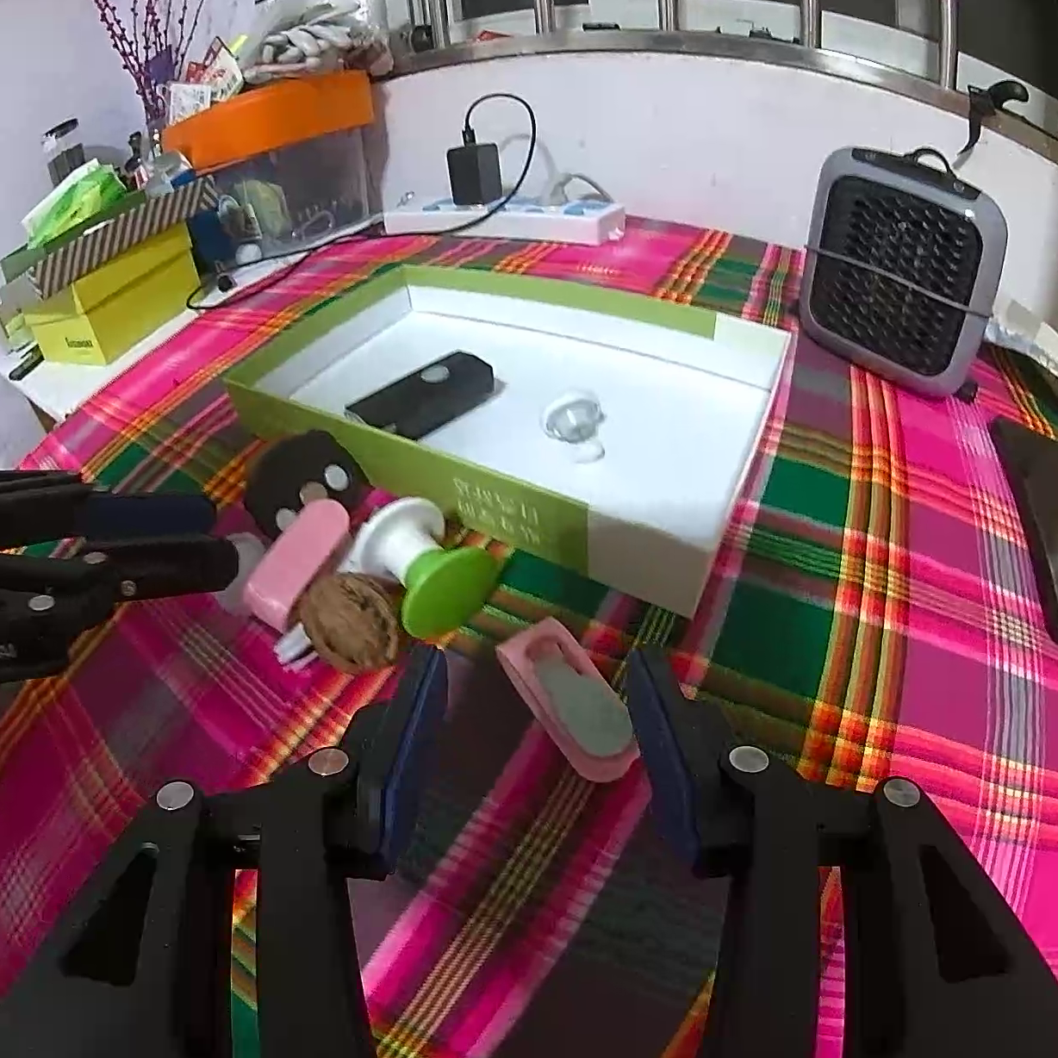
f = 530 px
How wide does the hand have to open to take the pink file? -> around 2.0 cm
